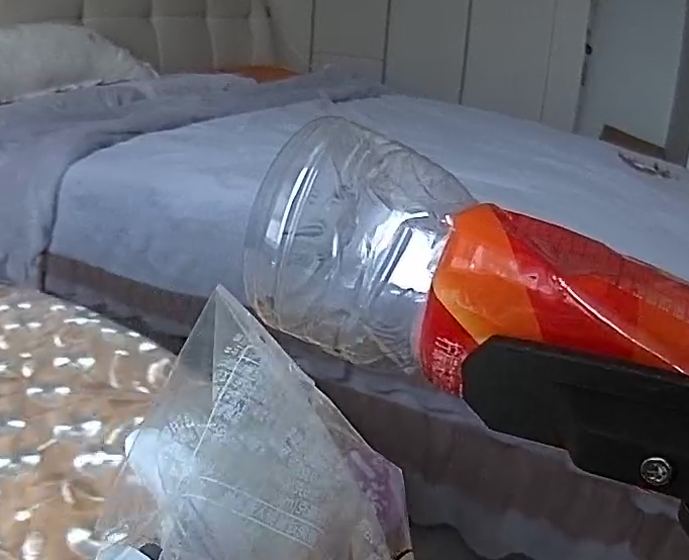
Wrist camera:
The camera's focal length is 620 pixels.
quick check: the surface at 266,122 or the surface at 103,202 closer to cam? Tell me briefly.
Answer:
Going with the surface at 103,202.
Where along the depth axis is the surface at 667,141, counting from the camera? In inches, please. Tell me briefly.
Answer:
Around 137.8 inches.
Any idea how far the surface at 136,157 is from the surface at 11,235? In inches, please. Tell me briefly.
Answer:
About 12.0 inches.
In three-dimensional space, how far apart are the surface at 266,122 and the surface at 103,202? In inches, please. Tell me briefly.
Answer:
Approximately 20.4 inches.
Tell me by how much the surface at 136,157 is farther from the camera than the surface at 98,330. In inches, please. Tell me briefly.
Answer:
That's about 27.2 inches.
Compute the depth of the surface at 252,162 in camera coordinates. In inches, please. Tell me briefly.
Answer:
42.2 inches or so.
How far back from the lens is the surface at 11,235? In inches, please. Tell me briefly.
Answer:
It's about 43.8 inches away.
